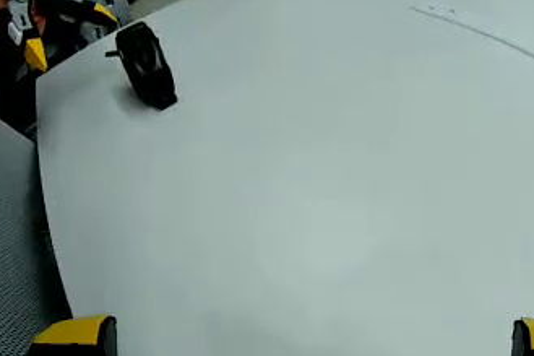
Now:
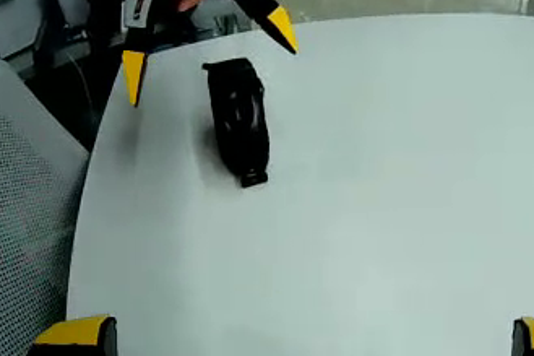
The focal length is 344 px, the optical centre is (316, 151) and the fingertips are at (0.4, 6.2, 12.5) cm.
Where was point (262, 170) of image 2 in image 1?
[172, 94]
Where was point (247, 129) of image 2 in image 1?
[154, 68]
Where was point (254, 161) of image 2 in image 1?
[164, 91]
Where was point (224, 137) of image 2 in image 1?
[138, 82]
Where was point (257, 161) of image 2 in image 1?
[166, 90]
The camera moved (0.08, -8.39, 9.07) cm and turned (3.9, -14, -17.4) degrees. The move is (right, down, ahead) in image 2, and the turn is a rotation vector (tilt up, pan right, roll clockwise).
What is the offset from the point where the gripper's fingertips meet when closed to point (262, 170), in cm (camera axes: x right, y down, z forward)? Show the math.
Match in image 1: (172, 94)
Lens distortion: too large to triangulate
Depth ≈ 29.9 cm
Right of the camera = (x − centre x) × depth ÷ focal length = (262 − 316) × 29.9 ÷ 344 = -4.7 cm
Down from the camera = (y − centre y) × depth ÷ focal length = (170 − 151) × 29.9 ÷ 344 = 1.7 cm
From the fingertips = (right, down, depth) − fingertips = (-4.7, 1.7, 29.9) − (0.4, 6.2, 12.5) = (-5.1, -4.5, 17.4) cm
Between the fingers? no
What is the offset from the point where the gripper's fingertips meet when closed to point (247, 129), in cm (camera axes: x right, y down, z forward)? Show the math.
Match in image 1: (154, 68)
Lens distortion: too large to triangulate
Depth ≈ 29.5 cm
Right of the camera = (x − centre x) × depth ÷ focal length = (247 − 316) × 29.5 ÷ 344 = -5.9 cm
Down from the camera = (y − centre y) × depth ÷ focal length = (129 − 151) × 29.5 ÷ 344 = -1.9 cm
From the fingertips = (right, down, depth) − fingertips = (-5.9, -1.9, 29.5) − (0.4, 6.2, 12.5) = (-6.3, -8.1, 17.0) cm
Between the fingers? no
